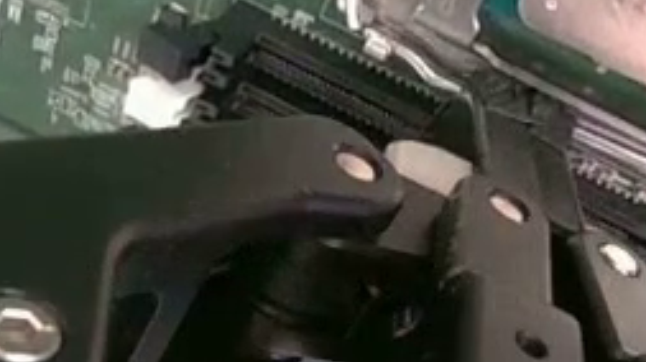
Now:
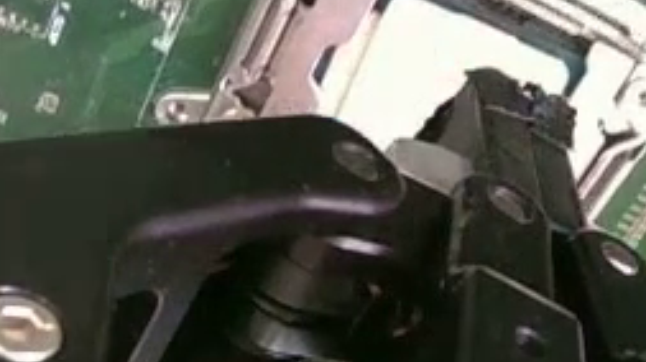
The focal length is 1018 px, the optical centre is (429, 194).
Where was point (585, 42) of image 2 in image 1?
out of view
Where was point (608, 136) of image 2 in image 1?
out of view
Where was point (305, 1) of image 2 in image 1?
out of view
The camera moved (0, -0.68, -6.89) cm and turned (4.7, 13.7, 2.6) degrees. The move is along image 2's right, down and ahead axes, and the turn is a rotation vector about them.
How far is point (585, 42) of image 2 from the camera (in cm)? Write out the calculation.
In image 1: out of view, so can't triangulate
Estimated depth ≈ 19.8 cm
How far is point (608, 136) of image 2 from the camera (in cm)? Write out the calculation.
In image 1: out of view, so can't triangulate
Estimated depth ≈ 21.0 cm
